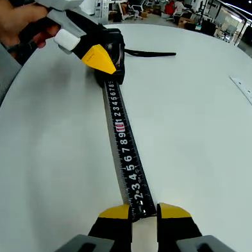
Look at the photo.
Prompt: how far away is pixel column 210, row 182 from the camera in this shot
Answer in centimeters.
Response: Approx. 12.9 centimeters.

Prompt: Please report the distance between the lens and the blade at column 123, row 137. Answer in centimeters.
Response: Approx. 14.9 centimeters.

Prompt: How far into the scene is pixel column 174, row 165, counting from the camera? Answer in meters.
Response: Approx. 0.143 meters.

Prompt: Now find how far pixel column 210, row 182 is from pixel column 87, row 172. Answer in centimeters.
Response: Approx. 14.4 centimeters.

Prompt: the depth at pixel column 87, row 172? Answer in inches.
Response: Approx. 5.4 inches.

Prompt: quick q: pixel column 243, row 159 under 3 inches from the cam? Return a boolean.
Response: False

